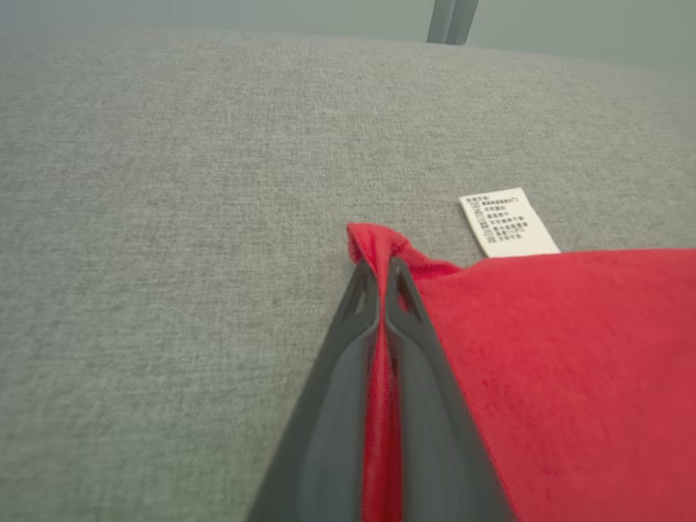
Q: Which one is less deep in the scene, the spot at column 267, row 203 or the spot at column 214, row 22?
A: the spot at column 267, row 203
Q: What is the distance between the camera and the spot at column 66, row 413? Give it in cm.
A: 8.1 centimetres
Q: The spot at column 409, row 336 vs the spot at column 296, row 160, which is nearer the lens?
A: the spot at column 409, row 336
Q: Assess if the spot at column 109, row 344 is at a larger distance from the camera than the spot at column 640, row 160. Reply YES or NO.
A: NO
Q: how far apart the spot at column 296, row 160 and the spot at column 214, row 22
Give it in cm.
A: 43.6 centimetres
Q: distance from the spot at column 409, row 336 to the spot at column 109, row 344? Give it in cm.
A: 7.3 centimetres
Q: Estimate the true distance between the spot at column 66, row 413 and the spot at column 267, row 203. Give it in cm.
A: 7.5 centimetres
